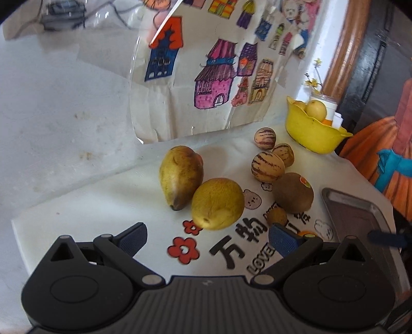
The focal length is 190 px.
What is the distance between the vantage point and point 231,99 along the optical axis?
0.978 ft

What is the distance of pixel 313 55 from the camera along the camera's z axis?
1.462 ft

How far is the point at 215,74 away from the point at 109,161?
18.7 cm

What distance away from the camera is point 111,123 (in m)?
0.185

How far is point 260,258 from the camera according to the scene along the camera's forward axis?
0.189 m

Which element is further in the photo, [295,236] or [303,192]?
[303,192]

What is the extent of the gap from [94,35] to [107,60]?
0.030 metres

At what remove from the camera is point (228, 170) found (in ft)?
0.977

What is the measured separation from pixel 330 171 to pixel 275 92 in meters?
0.245

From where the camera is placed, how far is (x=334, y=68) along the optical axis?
0.432m

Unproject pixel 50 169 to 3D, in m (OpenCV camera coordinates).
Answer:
(-0.167, -0.009, 0.152)

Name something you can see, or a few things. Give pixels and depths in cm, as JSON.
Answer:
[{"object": "brown kiwi", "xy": [293, 196], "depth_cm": 23.5}, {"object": "yellow bowl", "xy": [312, 134], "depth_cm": 42.0}]

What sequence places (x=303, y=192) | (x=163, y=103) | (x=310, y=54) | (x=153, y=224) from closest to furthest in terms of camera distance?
(x=153, y=224) < (x=163, y=103) < (x=303, y=192) < (x=310, y=54)

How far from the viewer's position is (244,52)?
247mm

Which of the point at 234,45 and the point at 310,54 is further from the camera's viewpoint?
the point at 310,54

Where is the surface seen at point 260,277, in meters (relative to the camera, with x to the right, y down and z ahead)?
(0.019, 0.036, 0.061)

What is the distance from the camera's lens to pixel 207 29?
0.588 feet

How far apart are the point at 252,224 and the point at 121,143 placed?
18.7cm
